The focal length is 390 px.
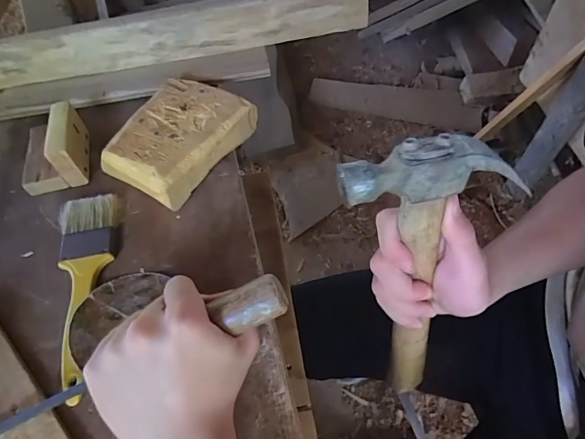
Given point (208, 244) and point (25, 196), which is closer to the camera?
point (208, 244)

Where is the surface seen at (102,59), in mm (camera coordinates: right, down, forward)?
(-224, -188, 459)

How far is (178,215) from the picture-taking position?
14.52 inches

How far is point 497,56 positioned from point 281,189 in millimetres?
943

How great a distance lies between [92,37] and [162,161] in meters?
0.214

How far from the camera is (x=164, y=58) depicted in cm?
47.2

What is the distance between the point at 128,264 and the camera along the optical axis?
0.344m

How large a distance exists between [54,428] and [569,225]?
18.74 inches

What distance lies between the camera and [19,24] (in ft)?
5.631

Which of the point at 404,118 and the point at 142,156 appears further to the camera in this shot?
the point at 404,118

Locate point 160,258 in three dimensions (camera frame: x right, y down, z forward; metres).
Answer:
(-0.117, 0.035, 0.345)

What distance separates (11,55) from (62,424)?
401 millimetres

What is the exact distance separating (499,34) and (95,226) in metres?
1.563

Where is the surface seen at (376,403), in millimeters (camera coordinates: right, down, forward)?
(207, 456, 968)

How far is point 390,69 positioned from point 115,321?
1.547m

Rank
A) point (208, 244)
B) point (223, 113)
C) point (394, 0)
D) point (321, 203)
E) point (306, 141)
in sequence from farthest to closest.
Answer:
point (394, 0) → point (306, 141) → point (321, 203) → point (223, 113) → point (208, 244)

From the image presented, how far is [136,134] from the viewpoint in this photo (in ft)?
1.216

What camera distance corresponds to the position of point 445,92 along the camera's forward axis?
1.392 metres

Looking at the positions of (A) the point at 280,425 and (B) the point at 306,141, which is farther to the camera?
(B) the point at 306,141

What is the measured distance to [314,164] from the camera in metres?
1.342

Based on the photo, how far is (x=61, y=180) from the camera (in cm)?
38.4

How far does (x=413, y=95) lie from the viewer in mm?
1432

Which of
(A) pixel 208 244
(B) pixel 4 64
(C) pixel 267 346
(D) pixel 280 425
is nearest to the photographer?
(D) pixel 280 425
